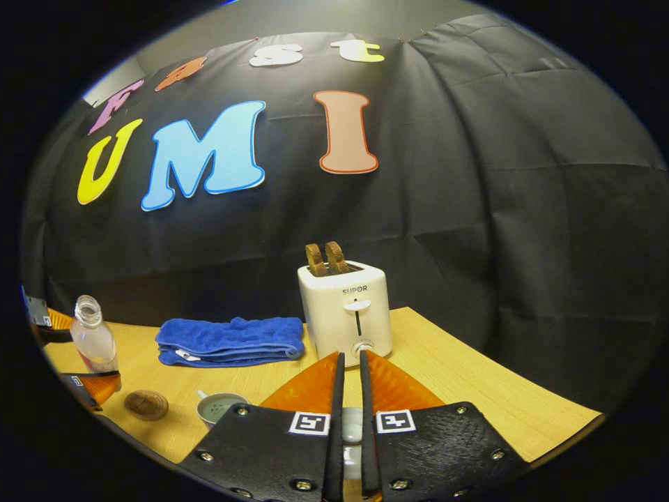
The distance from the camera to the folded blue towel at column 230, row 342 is 0.358 metres.
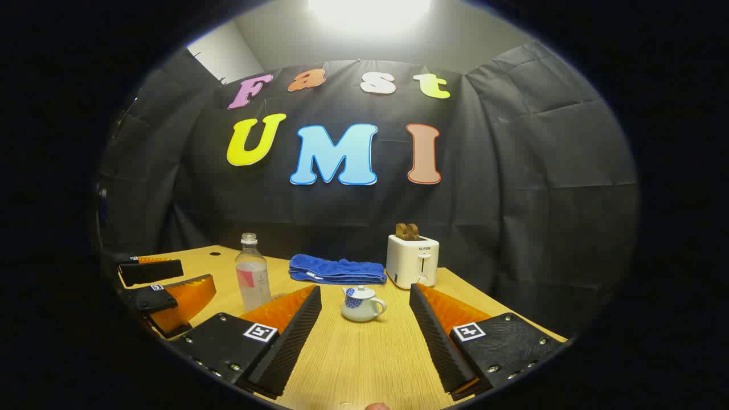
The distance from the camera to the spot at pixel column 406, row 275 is 0.483 metres.
